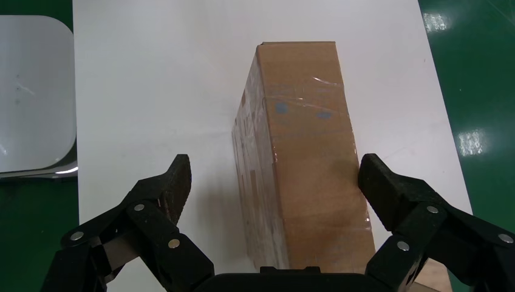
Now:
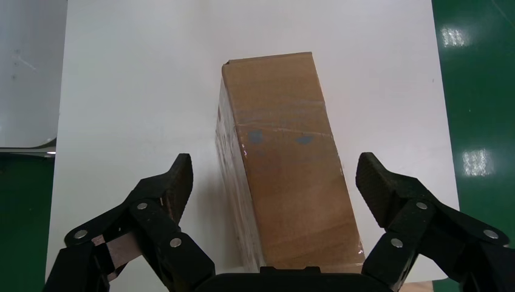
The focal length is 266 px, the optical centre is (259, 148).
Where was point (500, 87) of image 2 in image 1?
[486, 64]
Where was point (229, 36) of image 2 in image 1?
[230, 38]
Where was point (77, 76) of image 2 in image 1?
[90, 90]
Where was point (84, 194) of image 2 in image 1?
[109, 201]
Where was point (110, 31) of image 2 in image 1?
[117, 44]
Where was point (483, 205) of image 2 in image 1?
[483, 180]
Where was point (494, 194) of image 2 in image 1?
[493, 169]
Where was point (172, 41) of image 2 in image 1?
[176, 48]
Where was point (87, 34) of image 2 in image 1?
[94, 49]
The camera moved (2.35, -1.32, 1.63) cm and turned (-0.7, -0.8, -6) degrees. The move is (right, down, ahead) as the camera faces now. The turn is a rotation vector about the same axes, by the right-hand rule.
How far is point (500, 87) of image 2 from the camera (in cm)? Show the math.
In image 1: (486, 64)
Lens distortion: small
Without the rotation = (486, 64) rotated by (0.7, 0.8, 6) degrees = (501, 84)
Parallax in y = 84 - 87 = -3 px, too small to triangulate
Estimated depth ≈ 119.9 cm
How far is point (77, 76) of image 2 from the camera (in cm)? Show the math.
In image 1: (90, 90)
Lens distortion: small
Without the rotation = (90, 90) rotated by (0.7, 0.8, 6) degrees = (102, 70)
Parallax in x = 102 - 77 = 25 px
Pixels from centre = 102 - 259 = -157 px
Depth = (focal length × move right - pixels from centre × move ahead) / parallax = (266 × 2.35 - (-157) × 1.63) / 25 = (625.1 - (-255.91)) / 25 = 881.01 / 25 = 35.2 cm
